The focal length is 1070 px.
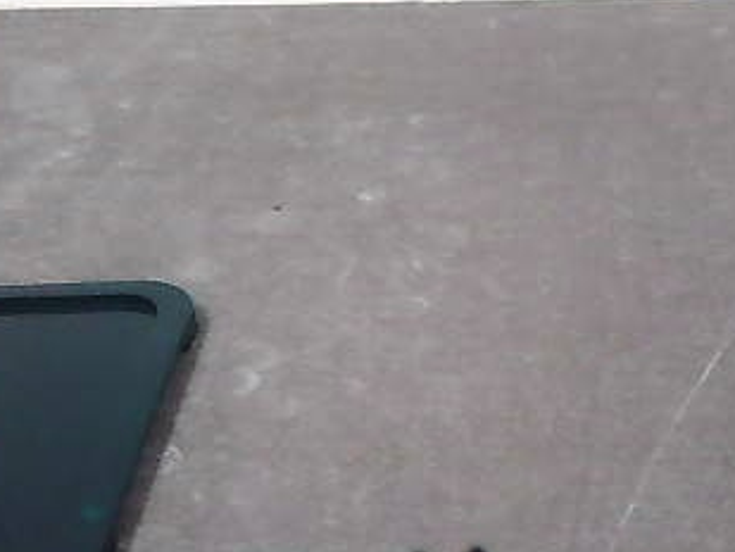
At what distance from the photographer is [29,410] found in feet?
1.13

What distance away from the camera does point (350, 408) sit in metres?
0.34

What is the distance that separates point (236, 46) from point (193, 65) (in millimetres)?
37

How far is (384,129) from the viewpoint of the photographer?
20.88 inches

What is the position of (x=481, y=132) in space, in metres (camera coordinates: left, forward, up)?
(-0.055, 0.521, 0.070)

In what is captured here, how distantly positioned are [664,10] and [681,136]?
0.622ft

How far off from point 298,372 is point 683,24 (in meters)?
0.40

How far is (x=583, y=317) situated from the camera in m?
0.38

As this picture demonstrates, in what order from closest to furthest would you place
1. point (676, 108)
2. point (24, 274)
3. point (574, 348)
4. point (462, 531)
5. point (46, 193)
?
point (462, 531), point (574, 348), point (24, 274), point (46, 193), point (676, 108)

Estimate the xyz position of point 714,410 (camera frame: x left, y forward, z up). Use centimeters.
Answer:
(-10.8, 32.5, -4.2)

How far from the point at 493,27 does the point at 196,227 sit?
0.28 metres

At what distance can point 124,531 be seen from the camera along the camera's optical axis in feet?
0.98

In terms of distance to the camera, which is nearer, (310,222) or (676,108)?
(310,222)

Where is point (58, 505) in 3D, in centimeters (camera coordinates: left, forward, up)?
(8.6, 30.5, -6.5)

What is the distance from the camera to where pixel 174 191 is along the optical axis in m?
0.48

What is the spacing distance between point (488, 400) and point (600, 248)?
0.354 feet

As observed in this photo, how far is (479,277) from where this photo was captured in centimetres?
40.5

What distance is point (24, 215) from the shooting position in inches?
18.56

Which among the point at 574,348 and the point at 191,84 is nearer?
the point at 574,348

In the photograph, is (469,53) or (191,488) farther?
(469,53)

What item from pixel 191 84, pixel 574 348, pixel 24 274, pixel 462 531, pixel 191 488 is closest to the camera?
pixel 462 531

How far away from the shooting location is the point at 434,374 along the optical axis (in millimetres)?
352

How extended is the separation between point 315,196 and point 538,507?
0.707 feet
